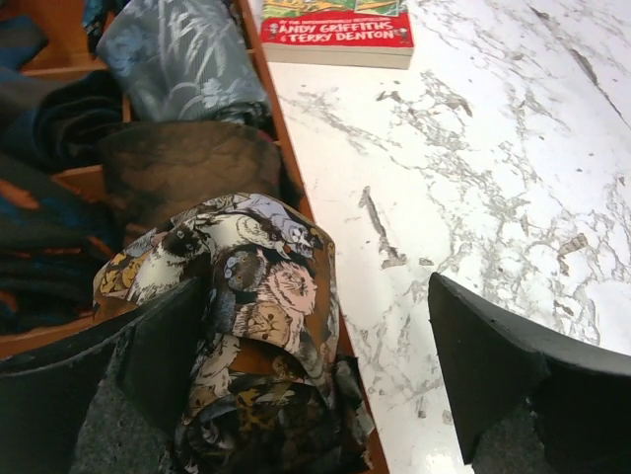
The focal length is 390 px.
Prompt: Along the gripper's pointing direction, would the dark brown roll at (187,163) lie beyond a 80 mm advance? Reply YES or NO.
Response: NO.

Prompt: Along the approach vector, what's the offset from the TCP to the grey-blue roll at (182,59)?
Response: 98 mm.

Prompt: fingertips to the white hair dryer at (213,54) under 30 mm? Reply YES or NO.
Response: Not in this picture.

